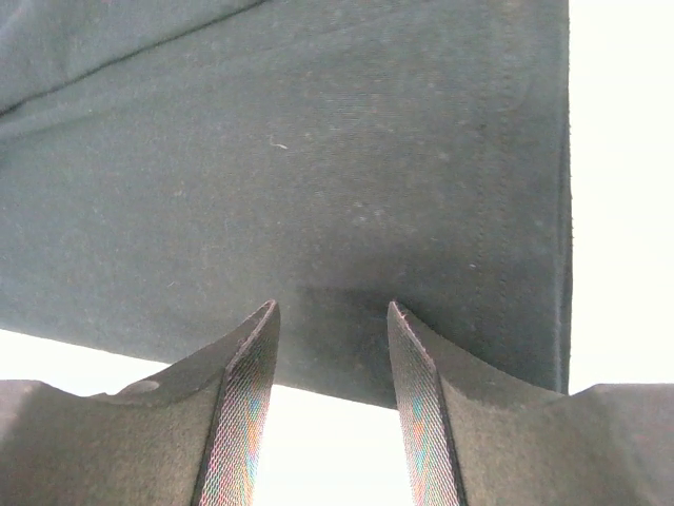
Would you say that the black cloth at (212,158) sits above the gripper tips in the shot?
yes
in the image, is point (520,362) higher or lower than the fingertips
lower
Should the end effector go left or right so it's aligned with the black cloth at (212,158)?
left
